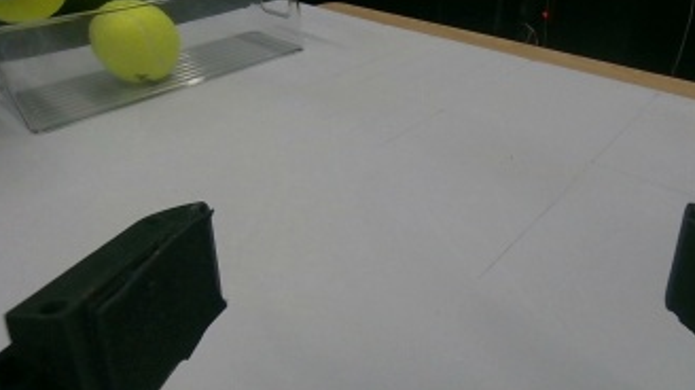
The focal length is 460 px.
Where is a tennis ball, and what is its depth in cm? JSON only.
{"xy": [134, 37], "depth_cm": 34.7}
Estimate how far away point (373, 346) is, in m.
0.184
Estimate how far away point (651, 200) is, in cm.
26.5
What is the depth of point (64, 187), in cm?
27.5
